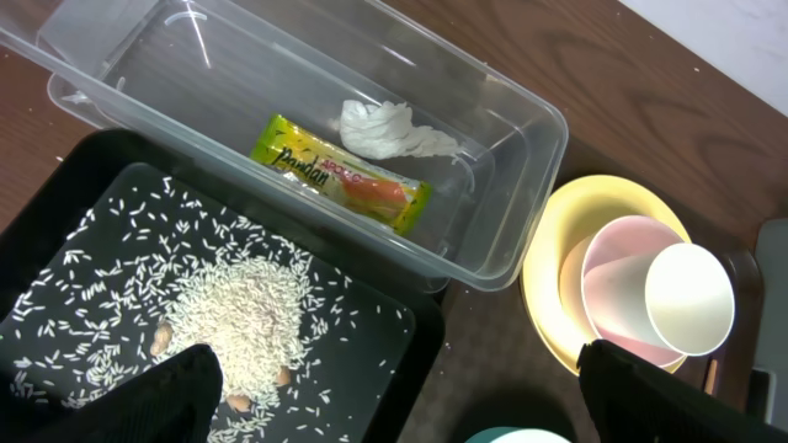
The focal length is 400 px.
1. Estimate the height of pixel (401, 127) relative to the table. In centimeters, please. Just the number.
3.5
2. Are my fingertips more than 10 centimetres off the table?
yes
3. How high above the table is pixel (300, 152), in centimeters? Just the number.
1.9
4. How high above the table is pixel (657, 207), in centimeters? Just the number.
2.0
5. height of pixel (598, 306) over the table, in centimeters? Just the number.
4.2
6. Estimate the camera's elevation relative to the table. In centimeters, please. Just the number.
31.3
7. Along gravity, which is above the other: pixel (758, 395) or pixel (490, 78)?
pixel (490, 78)
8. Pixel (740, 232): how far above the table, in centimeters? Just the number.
0.0
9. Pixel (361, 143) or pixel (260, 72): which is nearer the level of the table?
pixel (260, 72)
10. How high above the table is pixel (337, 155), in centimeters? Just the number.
2.2
